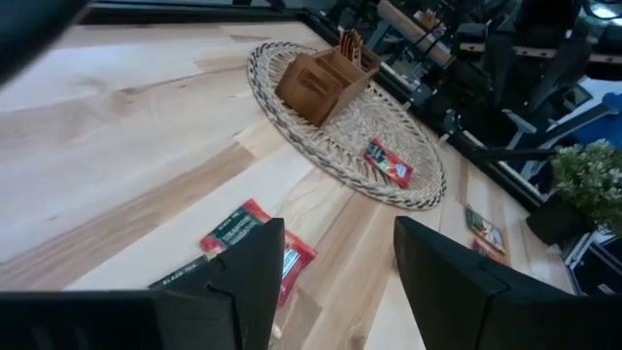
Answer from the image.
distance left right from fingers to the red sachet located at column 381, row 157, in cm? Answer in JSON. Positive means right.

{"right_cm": 9}

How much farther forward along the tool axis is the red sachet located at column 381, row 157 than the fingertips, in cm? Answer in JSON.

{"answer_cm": 34}

